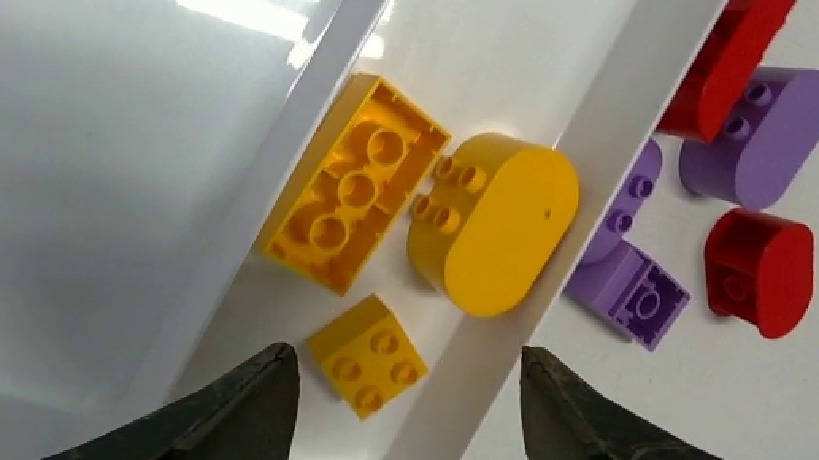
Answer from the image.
### Once the picture is rotated 180 degrees, which would have the larger top-origin y pixel value, the red lego at column 753, row 18 or the yellow lego at column 362, row 165?
the red lego

### Should a person facing the camera turn right to look at the tray at column 545, row 23?
no

### If a banner gradually covered the image from the top down, which of the red lego at column 753, row 18 or the yellow lego at column 362, row 165 would be hidden first?
the red lego

### If a sideways scanning beam hits the red lego at column 753, row 18 after the yellow lego at column 362, row 165, is it travelling toward the left or right?
right

### Is the right half of the image free of the red lego at column 753, row 18?
no

